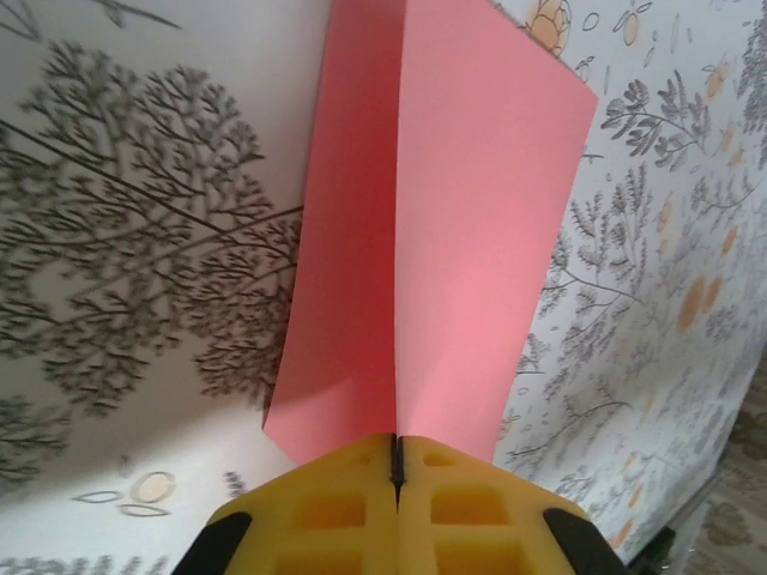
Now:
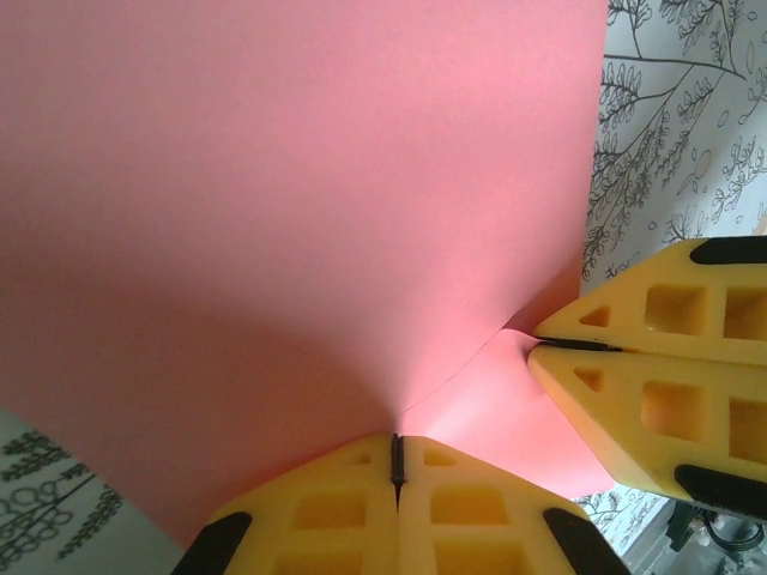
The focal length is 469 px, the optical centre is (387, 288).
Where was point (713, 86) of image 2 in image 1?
[629, 306]
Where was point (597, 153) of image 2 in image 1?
[572, 328]
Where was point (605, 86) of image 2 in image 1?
[581, 296]
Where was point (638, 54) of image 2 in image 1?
[597, 283]
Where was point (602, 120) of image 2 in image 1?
[577, 311]
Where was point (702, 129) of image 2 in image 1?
[622, 328]
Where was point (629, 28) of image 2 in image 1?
[595, 272]
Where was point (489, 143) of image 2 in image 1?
[533, 311]
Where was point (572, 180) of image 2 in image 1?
[560, 338]
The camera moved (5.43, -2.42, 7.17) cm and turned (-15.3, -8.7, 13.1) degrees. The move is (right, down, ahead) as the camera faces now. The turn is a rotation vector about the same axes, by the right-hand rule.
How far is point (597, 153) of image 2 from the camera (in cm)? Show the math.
Match in image 1: (572, 328)
Lens distortion: small
With the camera's turn undone = (572, 328) rotated by (15.3, 8.7, -13.1) degrees = (656, 144)
Parallax in x = 656 − 597 = 59 px
Pixels from centre = 656 − 387 = 269 px
Depth = (focal length × move right − pixels from centre × move ahead) ÷ parallax = (469 × 5.43 − 269 × 7.17) ÷ 59 = (2546.67 − 1928.73) ÷ 59 = 617.94 ÷ 59 = 10.5 cm
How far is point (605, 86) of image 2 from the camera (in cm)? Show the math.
Match in image 1: (581, 296)
Lens distortion: small
With the camera's turn undone = (581, 296) rotated by (15.3, 8.7, -13.1) degrees = (663, 105)
Parallax in x = 663 − 605 = 58 px
Pixels from centre = 663 − 387 = 276 px
Depth = (focal length × move right − pixels from centre × move ahead) ÷ parallax = (469 × 5.43 − 276 × 7.17) ÷ 58 = (2546.67 − 1978.92) ÷ 58 = 567.75 ÷ 58 = 9.8 cm
